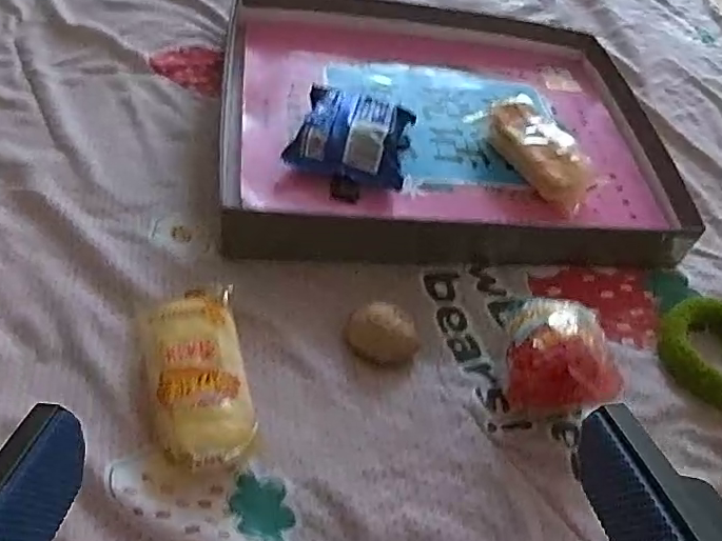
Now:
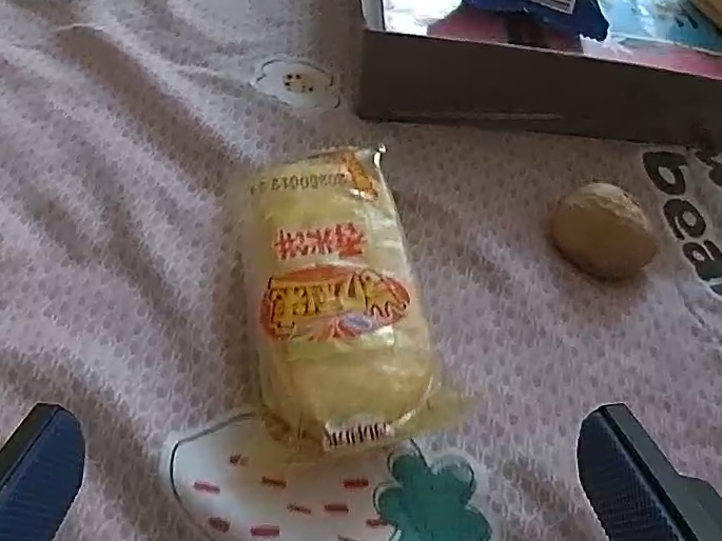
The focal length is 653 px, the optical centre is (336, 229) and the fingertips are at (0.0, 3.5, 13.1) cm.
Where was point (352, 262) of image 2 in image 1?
[208, 363]
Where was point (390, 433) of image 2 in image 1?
[228, 459]
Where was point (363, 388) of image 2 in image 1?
[213, 435]
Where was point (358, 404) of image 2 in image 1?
[211, 444]
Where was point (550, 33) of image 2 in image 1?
[362, 186]
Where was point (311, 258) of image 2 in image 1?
[185, 361]
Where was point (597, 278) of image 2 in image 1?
[377, 365]
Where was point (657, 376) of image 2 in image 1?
[412, 429]
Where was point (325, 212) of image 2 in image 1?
[192, 333]
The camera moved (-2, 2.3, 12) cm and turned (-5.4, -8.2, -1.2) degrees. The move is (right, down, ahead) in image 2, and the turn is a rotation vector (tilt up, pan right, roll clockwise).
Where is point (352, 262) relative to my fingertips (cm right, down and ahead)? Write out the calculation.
In image 1: (208, 363)
Lens distortion: too large to triangulate
Estimated depth ≈ 16.3 cm
Right of the camera = (x − centre x) × depth ÷ focal length = (352 − 336) × 16.3 ÷ 653 = 0.4 cm
Down from the camera = (y − centre y) × depth ÷ focal length = (262 − 229) × 16.3 ÷ 653 = 0.8 cm
From the fingertips = (right, down, depth) − fingertips = (0.4, 0.8, 16.3) − (0.0, 3.5, 13.1) = (0.4, -2.7, 3.2) cm
Between the fingers? no
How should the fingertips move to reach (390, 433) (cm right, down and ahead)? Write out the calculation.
In image 1: (228, 459)
Lens distortion: too large to triangulate
Estimated depth ≈ 13.6 cm
Right of the camera ≈ 1.2 cm
Down from the camera ≈ 4.4 cm
From the fingertips = (right, down, depth) − fingertips = (1.2, 4.4, 13.6) − (0.0, 3.5, 13.1) = (1.2, 0.9, 0.5) cm
Between the fingers? maybe
